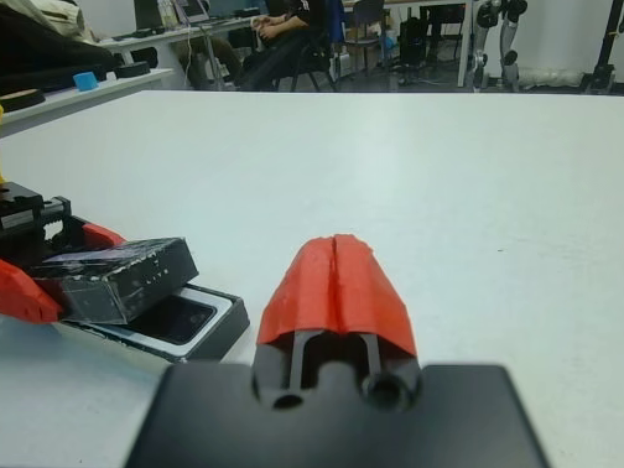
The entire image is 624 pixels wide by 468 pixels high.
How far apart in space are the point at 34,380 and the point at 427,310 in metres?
0.220

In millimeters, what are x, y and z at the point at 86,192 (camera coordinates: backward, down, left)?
(-438, -45, 254)

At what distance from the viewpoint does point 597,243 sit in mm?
243

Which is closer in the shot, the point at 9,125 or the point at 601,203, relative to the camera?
the point at 601,203

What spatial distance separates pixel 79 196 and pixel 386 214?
340 millimetres

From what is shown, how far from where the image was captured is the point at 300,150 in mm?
487

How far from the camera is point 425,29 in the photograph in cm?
315.9

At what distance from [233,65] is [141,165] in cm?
301.4

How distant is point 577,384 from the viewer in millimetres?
151

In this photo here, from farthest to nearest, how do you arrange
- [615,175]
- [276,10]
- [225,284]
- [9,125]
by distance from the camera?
[276,10] > [9,125] > [615,175] > [225,284]

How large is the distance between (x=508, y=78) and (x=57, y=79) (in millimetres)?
2233

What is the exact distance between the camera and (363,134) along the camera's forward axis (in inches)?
20.23

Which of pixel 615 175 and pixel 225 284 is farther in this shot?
pixel 615 175

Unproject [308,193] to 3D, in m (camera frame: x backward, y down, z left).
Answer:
(-0.368, -0.038, 0.003)

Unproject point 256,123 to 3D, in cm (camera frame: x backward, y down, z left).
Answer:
(-62.7, -17.6, 8.8)

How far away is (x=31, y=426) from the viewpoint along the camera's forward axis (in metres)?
0.172

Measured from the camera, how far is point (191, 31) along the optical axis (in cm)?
254.6

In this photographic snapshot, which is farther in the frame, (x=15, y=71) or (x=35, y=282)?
(x=15, y=71)

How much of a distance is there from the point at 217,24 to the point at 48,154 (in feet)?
8.329

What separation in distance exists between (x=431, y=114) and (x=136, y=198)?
41.6 cm

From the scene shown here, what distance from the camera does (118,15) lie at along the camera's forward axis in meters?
2.963

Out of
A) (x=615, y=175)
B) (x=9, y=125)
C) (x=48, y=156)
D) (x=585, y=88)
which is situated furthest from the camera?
(x=585, y=88)

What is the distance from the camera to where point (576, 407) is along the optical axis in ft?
0.462
